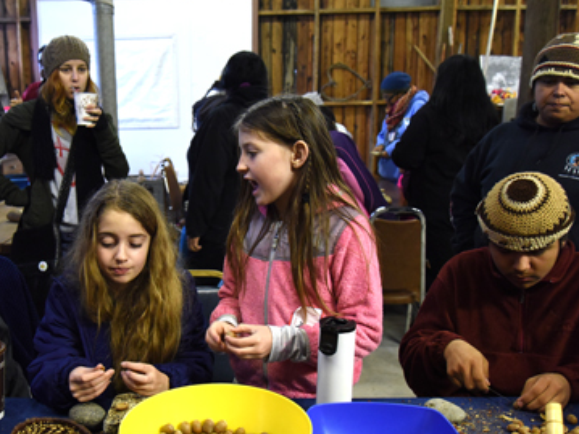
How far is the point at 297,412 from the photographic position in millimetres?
1111

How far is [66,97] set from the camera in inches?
109

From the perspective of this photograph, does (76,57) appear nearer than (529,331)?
No

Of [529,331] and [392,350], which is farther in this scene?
[392,350]

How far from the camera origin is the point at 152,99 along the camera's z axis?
797 cm

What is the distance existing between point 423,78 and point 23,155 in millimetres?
7066

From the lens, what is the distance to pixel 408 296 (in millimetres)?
3691

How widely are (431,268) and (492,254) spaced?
8.40 feet

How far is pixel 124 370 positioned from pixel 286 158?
708mm

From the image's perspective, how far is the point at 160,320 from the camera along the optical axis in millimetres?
1603

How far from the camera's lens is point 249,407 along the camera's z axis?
47.6 inches

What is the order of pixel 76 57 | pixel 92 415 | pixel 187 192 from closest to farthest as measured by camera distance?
pixel 92 415 → pixel 76 57 → pixel 187 192

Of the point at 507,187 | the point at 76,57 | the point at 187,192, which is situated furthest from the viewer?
the point at 187,192

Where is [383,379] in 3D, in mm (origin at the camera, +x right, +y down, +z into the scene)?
(546, 966, 3610)

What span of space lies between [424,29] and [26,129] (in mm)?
7070

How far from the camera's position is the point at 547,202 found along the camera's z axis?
1558 millimetres

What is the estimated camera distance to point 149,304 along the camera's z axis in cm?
160

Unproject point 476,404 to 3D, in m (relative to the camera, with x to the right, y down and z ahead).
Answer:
(0.45, 0.46, 1.51)

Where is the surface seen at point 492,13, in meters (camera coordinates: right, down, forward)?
(2.65, -2.68, 8.55)

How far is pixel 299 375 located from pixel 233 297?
0.31 meters

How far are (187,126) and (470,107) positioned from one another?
16.8 ft

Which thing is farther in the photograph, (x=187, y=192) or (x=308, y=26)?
(x=308, y=26)

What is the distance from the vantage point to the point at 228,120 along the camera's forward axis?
122 inches
